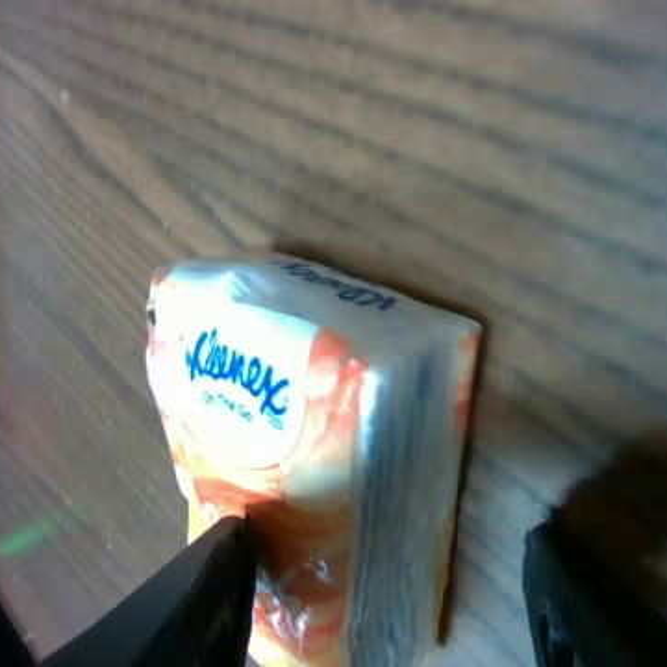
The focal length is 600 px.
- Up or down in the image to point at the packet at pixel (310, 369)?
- Up
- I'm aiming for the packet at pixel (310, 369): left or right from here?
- Left
